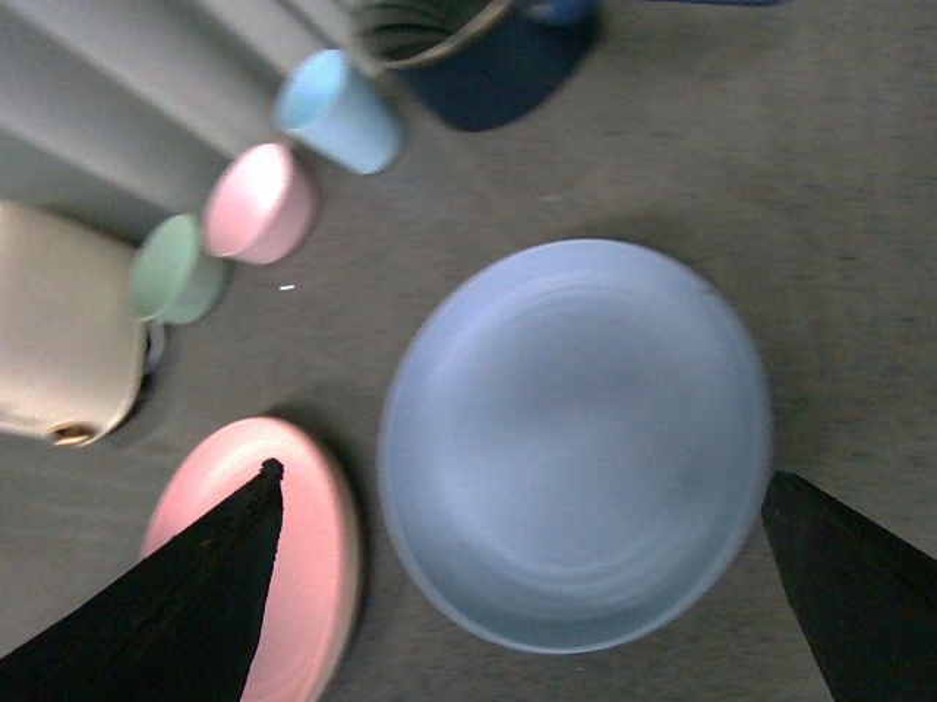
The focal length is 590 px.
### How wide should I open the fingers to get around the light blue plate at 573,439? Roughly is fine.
around 22cm

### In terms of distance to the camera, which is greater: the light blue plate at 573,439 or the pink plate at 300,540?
the pink plate

